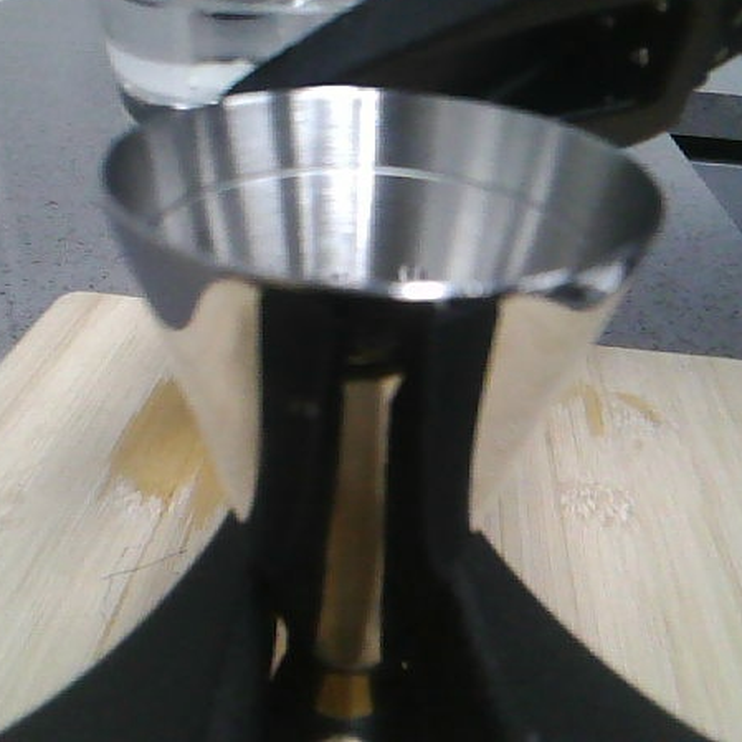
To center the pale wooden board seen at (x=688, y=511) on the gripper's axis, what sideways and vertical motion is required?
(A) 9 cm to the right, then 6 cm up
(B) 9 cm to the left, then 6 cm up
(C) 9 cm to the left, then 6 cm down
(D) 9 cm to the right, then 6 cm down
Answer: D
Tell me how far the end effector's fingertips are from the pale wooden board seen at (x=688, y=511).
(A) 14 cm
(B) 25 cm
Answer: A
